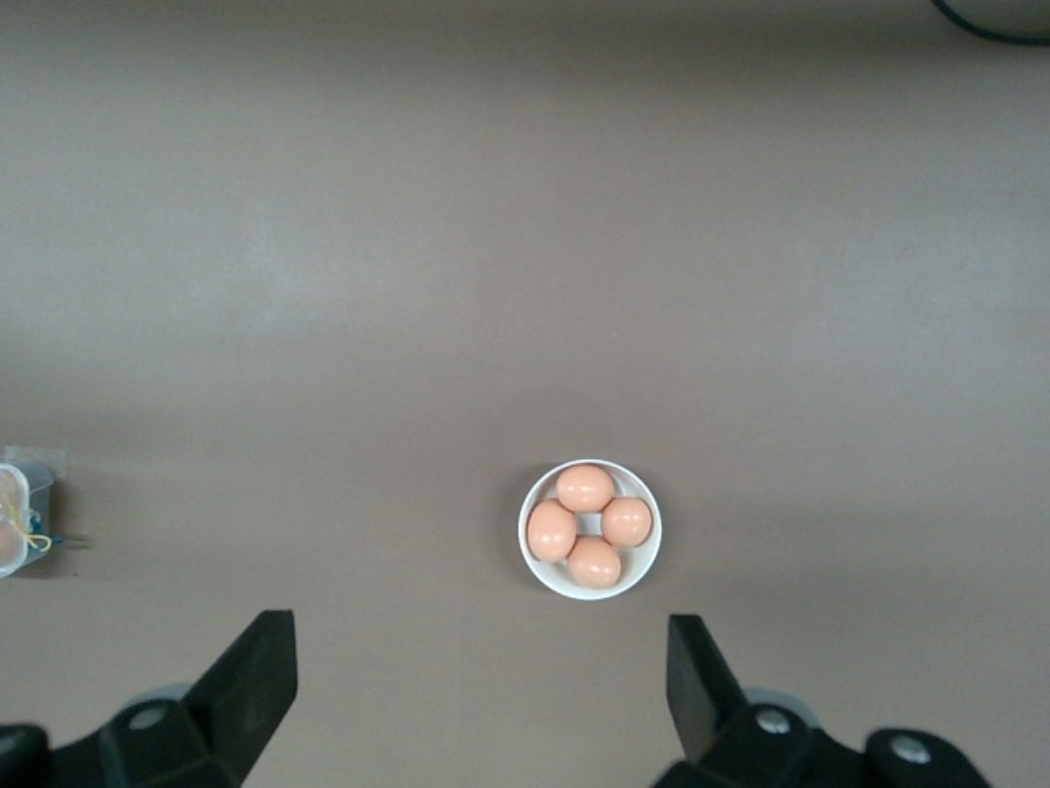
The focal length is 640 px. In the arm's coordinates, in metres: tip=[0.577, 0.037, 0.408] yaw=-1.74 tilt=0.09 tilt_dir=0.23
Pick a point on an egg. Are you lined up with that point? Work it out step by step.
Egg: at (584, 485)
Where the gripper would land: (529, 449)
Offset right in the image ≈ 0.046 m
Offset up in the image ≈ -0.025 m
Image right, in the arm's axes = (cos(yaw), sin(yaw)) = (cos(-1.74), sin(-1.74)) = (-0.168, -0.986)
Image up, in the arm's axes = (-sin(yaw), cos(yaw)) = (0.986, -0.168)
Move = offset right * image right + offset up * image up = 0.046 * (-0.168, -0.986) + (-0.025) * (0.986, -0.168) = (-0.032, -0.041) m
Target = tip + move = (0.577, 0.037) + (-0.032, -0.041) = (0.545, -0.004) m
Length of the move = sqrt((-0.032)^2 + (-0.041)^2) = 0.052 m
Lined up (within 0.02 m)? 0.052 >= 0.02, so no
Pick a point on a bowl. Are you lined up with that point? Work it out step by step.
Bowl: at (635, 558)
Where the gripper would land: (529, 449)
Offset right in the image ≈ 0.088 m
Offset up in the image ≈ -0.089 m
Image right, in the arm's axes = (cos(yaw), sin(yaw)) = (cos(-1.74), sin(-1.74)) = (-0.168, -0.986)
Image up, in the arm's axes = (-sin(yaw), cos(yaw)) = (0.986, -0.168)
Move = offset right * image right + offset up * image up = 0.088 * (-0.168, -0.986) + (-0.089) * (0.986, -0.168) = (-0.103, -0.072) m
Target = tip + move = (0.577, 0.037) + (-0.103, -0.072) = (0.474, -0.035) m
Length of the move = sqrt((-0.103)^2 + (-0.072)^2) = 0.126 m
Lined up (within 0.02 m)? 0.126 >= 0.02, so no
